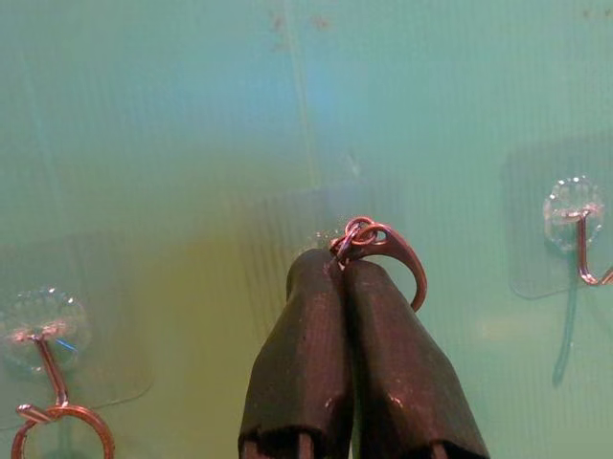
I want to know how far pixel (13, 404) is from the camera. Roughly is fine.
About 11 centimeters
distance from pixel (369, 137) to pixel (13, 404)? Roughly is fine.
About 13 centimeters
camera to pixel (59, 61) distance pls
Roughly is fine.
About 10 centimeters
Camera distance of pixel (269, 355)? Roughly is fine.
About 7 centimeters
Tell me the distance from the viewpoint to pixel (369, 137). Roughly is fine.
About 12 centimeters
